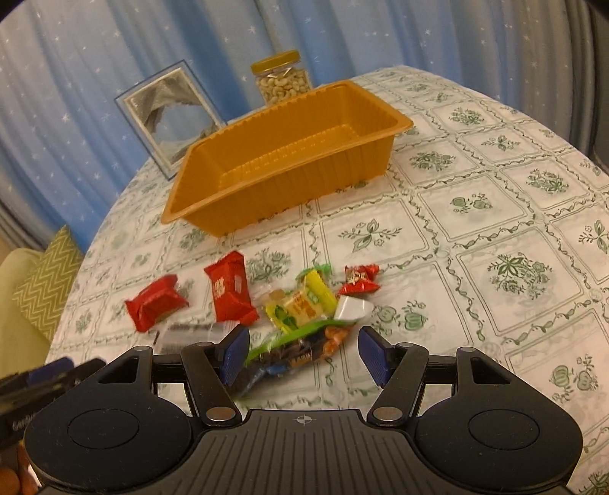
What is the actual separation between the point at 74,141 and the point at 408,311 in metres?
1.087

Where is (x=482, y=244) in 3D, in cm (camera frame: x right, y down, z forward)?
(14.0, -1.5, 19.2)

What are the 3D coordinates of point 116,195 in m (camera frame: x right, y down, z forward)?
(-0.695, -0.250, 0.868)

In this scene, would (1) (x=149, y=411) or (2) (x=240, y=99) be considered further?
(2) (x=240, y=99)

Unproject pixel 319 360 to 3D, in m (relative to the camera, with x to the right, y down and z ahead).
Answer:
(0.011, 0.064, 0.181)

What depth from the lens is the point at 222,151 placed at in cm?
40.8

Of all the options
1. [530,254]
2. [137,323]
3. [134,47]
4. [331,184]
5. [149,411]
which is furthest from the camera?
[134,47]

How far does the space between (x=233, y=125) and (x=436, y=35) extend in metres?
0.746

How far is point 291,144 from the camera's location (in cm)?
41.2

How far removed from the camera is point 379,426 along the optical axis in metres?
0.054

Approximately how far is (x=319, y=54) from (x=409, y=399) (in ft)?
2.864

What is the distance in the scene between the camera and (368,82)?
1.848ft

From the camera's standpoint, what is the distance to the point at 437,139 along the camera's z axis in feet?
1.009

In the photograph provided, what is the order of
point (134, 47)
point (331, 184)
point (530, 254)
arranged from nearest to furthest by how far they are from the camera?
1. point (530, 254)
2. point (331, 184)
3. point (134, 47)

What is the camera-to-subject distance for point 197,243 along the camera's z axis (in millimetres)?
331

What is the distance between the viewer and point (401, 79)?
50.3cm

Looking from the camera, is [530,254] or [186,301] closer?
[530,254]

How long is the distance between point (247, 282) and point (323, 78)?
2.409ft

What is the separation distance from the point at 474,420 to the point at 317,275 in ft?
0.472

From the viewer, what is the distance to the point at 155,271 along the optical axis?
32.6cm

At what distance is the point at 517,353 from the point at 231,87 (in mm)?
860

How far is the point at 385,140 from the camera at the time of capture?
249mm

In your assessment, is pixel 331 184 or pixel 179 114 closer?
pixel 331 184
